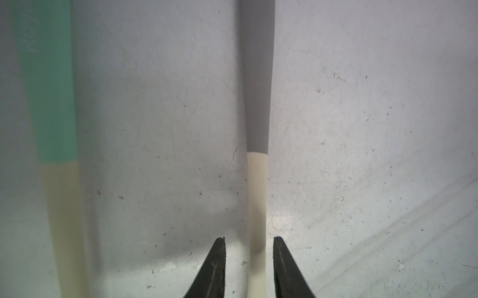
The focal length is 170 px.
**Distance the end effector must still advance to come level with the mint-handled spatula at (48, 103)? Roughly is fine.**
0.01 m

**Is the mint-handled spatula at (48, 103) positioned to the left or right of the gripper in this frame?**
Left

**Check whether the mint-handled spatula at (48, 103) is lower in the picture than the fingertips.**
No

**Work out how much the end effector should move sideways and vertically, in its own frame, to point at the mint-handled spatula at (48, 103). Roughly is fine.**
Left by 0.08 m, up by 0.07 m

